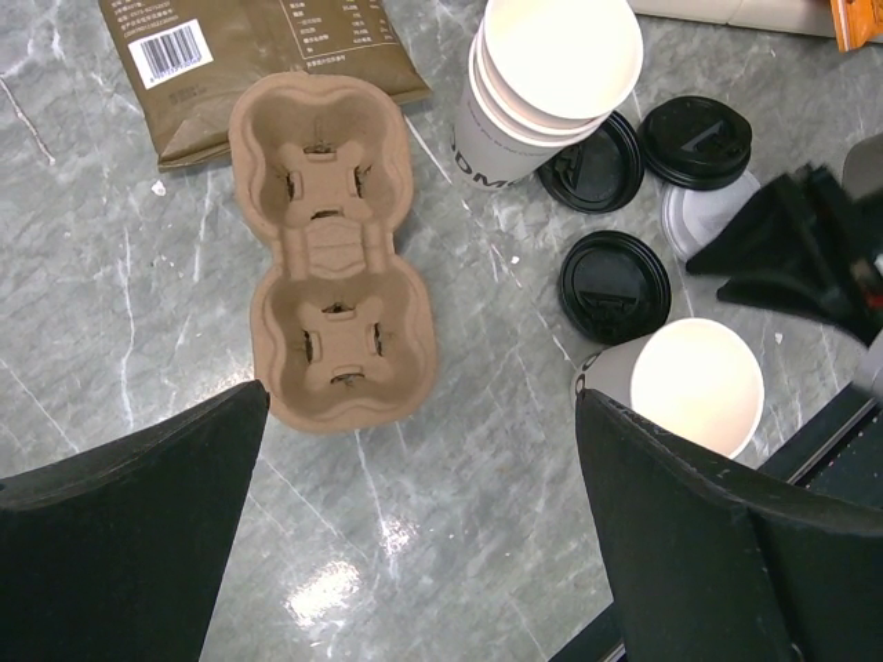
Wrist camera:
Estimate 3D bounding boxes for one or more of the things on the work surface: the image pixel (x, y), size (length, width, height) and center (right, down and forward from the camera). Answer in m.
1. brown cardboard cup carrier: [342, 327], [0.211, 0.102, 0.070], [-0.070, -0.046, 0.352] m

